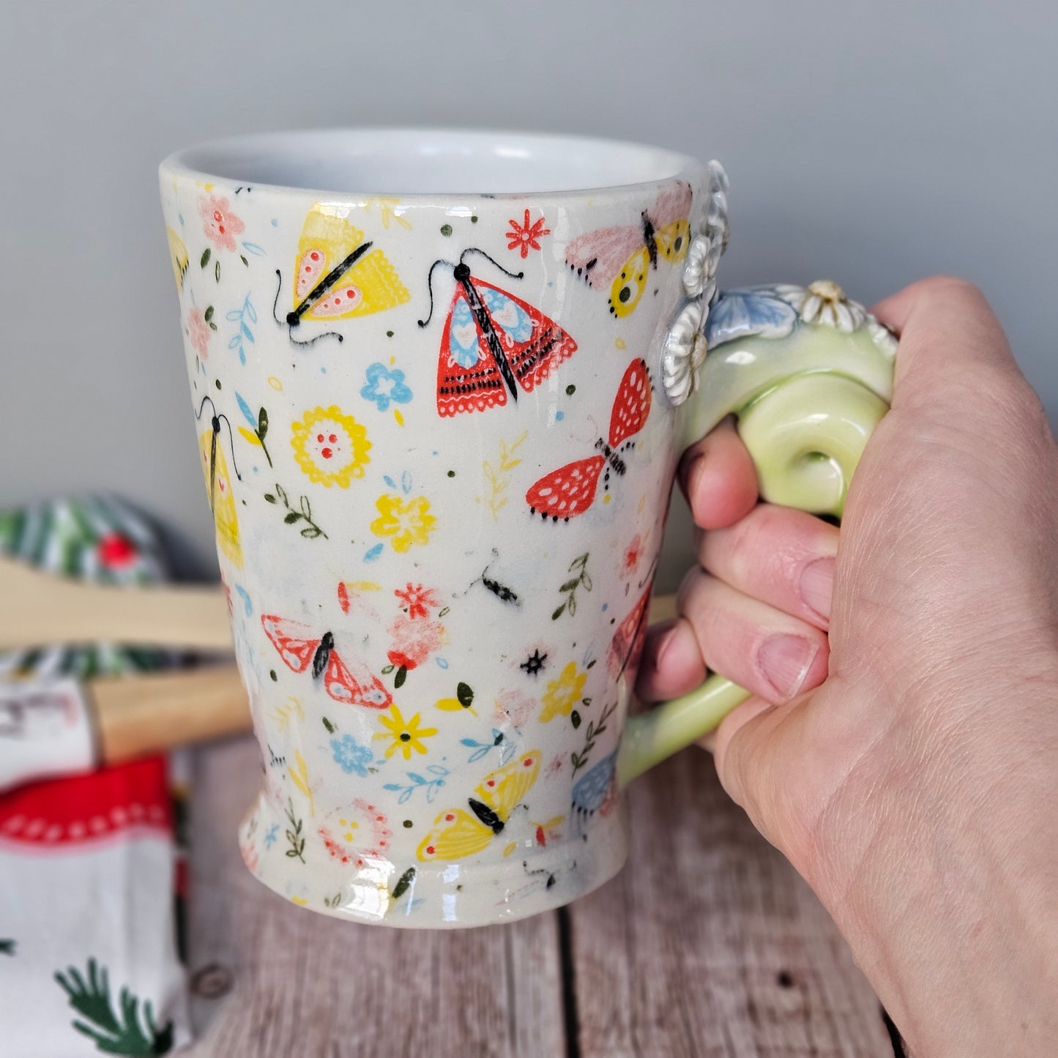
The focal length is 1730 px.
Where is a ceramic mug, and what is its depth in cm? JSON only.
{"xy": [472, 485], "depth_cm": 26.1}
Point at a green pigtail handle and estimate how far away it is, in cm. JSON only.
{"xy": [782, 433], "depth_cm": 29.7}
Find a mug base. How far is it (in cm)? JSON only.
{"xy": [436, 880], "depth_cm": 29.3}
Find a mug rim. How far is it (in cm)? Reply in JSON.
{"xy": [422, 147], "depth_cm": 31.8}
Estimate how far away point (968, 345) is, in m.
0.297
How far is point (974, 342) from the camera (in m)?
0.298
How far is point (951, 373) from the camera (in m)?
0.292
